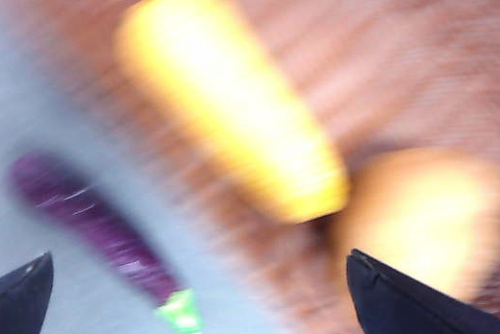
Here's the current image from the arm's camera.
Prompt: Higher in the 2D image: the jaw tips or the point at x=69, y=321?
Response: the jaw tips

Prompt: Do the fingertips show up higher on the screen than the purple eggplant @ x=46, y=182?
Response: no

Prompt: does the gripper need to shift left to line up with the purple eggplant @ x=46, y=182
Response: yes

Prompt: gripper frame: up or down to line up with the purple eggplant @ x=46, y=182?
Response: down

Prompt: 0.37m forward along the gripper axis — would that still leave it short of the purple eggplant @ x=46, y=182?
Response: no

